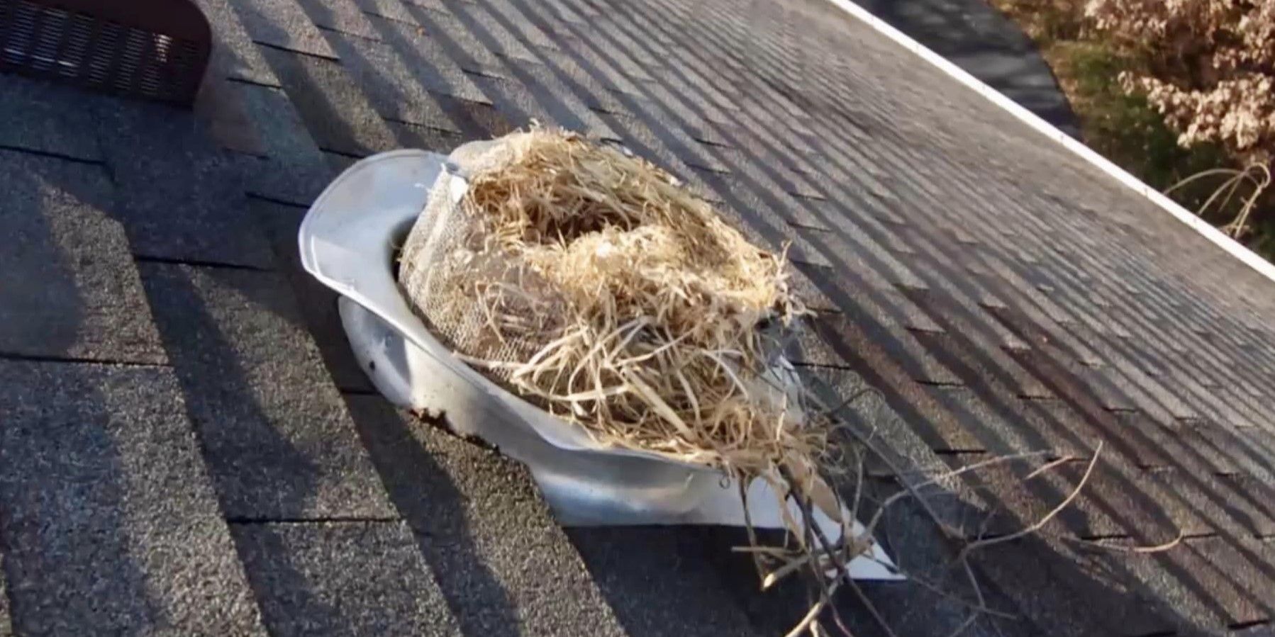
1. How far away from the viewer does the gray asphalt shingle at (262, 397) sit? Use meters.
Around 1.112 m.
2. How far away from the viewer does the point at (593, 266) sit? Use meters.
Around 1.167 m.
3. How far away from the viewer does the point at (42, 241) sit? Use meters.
Around 1.128 m.
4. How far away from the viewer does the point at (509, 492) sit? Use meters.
Around 1.151 m.
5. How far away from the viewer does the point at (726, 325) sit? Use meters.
Around 1.181 m.
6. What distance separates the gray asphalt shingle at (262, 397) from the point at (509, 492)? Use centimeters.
Around 14.4 cm.
